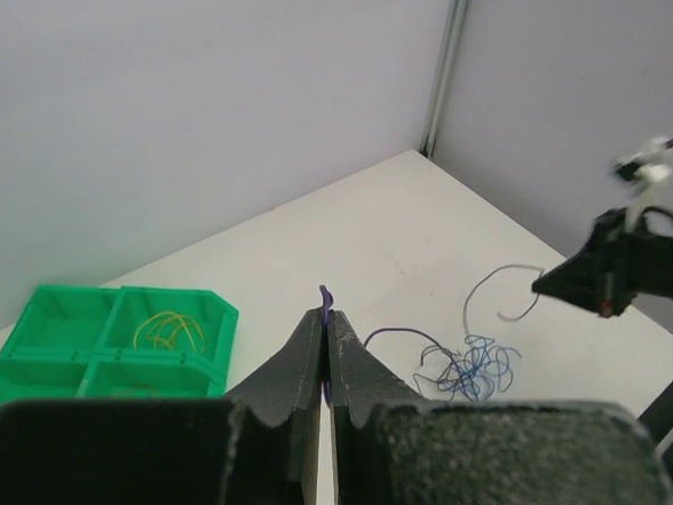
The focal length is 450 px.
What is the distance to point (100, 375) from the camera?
0.598m

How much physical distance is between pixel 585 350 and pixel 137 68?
80.0 centimetres

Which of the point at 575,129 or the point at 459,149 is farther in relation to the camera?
the point at 459,149

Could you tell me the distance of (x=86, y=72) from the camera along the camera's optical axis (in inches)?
22.46

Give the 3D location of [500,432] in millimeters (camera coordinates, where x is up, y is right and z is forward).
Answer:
(-13, 12, 32)

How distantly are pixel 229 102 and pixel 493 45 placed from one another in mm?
523

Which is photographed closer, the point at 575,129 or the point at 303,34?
the point at 303,34

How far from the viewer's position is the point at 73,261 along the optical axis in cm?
72.5

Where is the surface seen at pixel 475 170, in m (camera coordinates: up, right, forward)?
(0.189, 0.320, 1.042)

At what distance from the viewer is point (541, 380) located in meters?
0.692

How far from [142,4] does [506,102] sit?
0.675 meters

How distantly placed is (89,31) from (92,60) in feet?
0.112

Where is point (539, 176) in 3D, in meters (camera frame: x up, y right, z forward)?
(0.152, 0.410, 0.914)

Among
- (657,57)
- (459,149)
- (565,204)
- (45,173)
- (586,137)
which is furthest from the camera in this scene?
(459,149)

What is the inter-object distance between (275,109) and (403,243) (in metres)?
0.345

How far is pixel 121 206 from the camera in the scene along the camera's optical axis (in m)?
0.720

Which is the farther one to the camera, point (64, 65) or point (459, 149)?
point (459, 149)

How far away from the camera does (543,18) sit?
0.780 metres

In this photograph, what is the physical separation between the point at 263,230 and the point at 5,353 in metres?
0.465

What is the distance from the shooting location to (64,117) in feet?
1.925

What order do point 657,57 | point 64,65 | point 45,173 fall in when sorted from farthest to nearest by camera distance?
point 657,57, point 45,173, point 64,65

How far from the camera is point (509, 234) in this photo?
0.911 meters

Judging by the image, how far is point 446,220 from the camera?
3.067 feet
